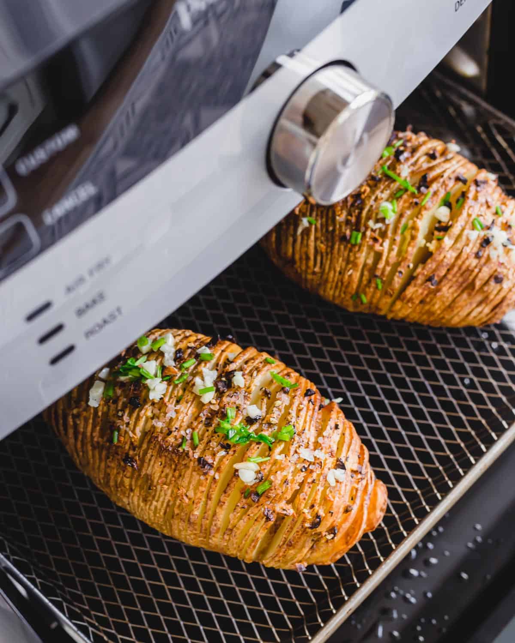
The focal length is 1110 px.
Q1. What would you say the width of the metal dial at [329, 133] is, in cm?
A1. 3.7 cm

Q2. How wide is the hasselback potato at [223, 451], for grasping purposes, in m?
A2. 0.079 m

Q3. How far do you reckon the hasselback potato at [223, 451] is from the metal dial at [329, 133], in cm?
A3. 15.7 cm

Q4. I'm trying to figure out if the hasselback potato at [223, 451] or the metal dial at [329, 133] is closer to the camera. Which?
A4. The metal dial

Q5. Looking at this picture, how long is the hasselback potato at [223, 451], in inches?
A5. 5.1 in

